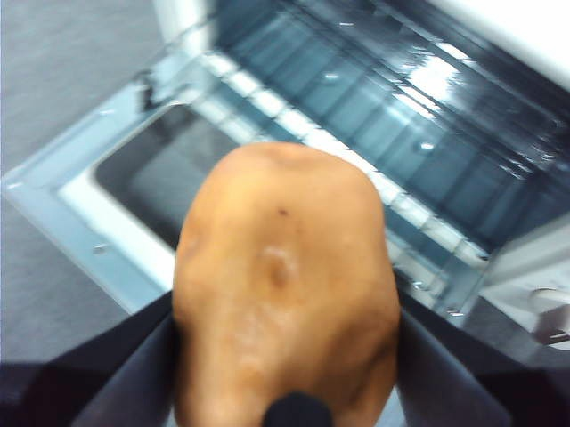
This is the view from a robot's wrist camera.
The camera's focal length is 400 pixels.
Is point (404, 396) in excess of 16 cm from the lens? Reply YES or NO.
NO.
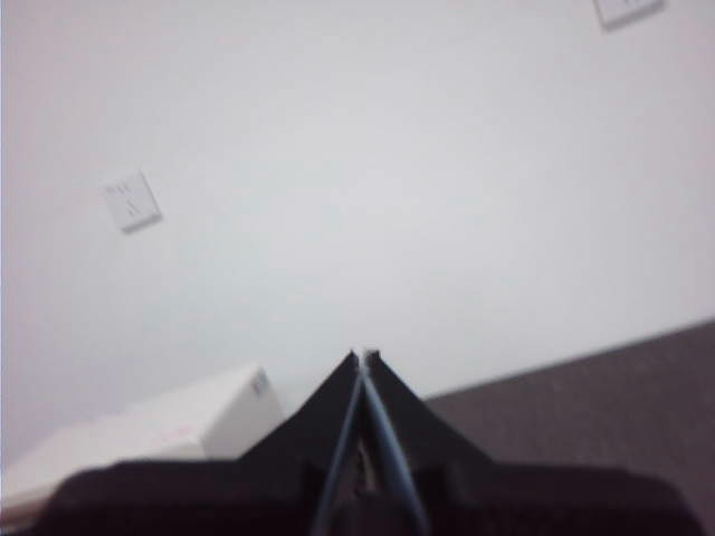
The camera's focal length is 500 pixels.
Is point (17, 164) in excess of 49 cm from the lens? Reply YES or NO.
YES.
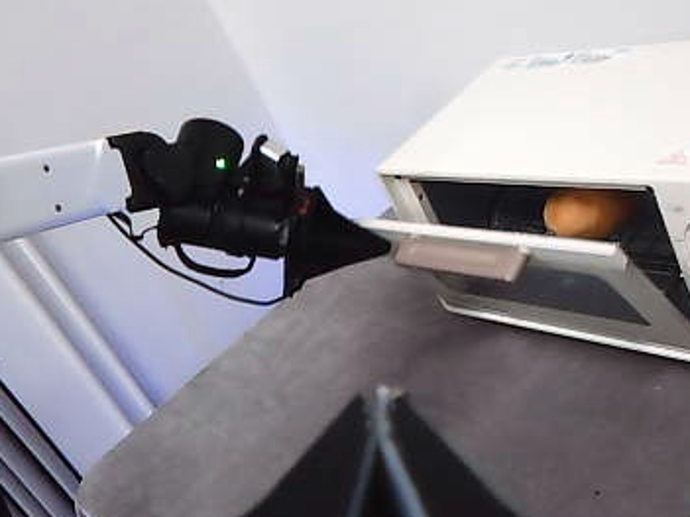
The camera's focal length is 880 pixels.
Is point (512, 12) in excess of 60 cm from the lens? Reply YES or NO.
YES.
